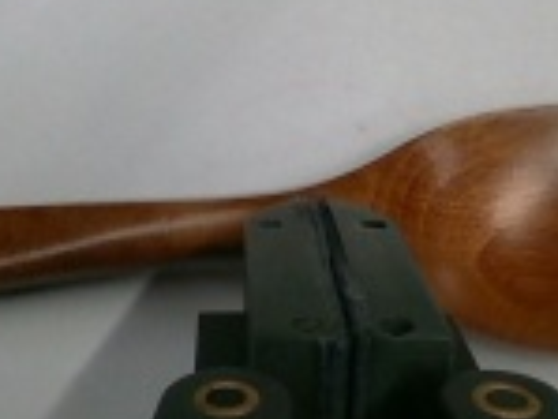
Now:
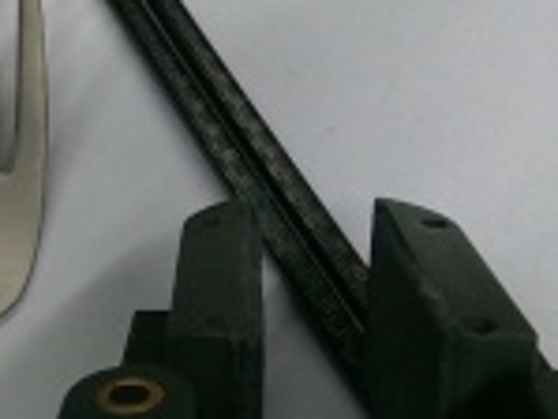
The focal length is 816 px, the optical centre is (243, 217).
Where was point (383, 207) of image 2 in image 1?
on the gripper
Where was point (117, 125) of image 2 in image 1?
out of view
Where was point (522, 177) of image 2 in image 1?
out of view
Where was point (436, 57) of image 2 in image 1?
out of view
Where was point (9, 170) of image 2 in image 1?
out of view
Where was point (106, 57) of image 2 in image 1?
out of view
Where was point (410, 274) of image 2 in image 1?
on the gripper
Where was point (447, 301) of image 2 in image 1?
on the gripper
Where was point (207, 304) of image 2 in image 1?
on the gripper
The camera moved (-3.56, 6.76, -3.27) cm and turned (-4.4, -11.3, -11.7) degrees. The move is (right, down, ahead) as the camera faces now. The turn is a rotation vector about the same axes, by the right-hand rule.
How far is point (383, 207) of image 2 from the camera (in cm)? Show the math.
In image 1: it moves with the camera, so can't triangulate
Depth by eye: about 9.5 cm
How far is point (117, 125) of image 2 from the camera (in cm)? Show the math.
In image 1: out of view, so can't triangulate
Depth by eye: about 13.6 cm
